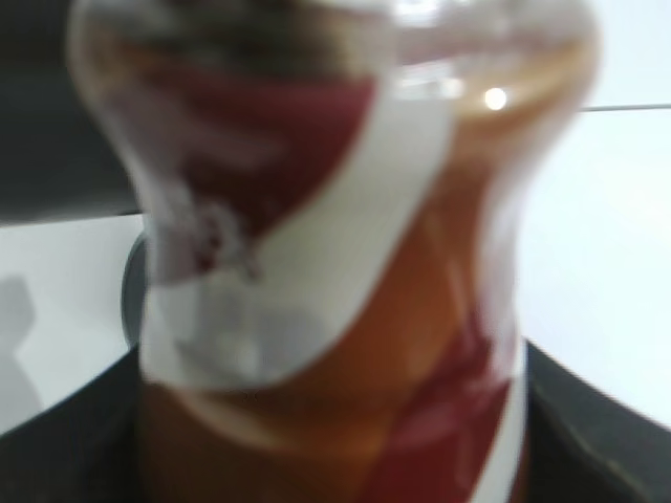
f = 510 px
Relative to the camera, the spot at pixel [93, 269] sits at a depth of 9 inches.
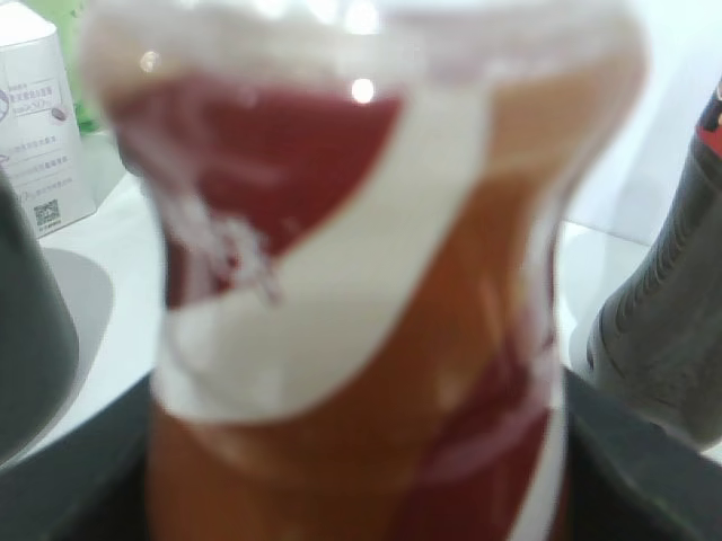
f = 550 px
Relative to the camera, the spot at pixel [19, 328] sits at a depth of 7 inches.
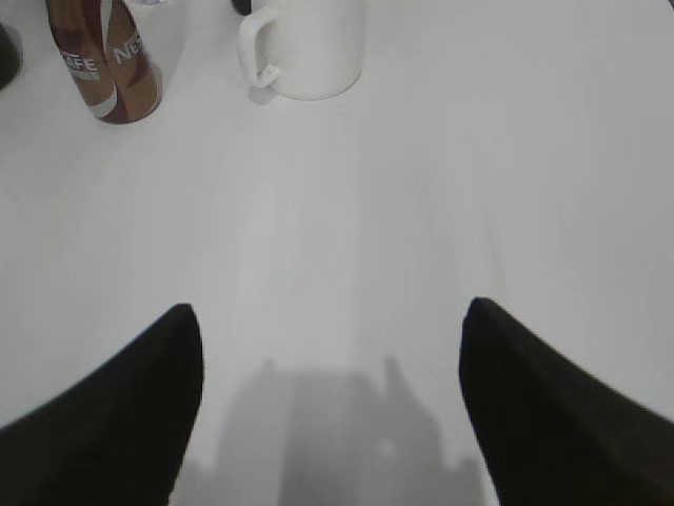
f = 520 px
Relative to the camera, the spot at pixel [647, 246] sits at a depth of 13 inches.
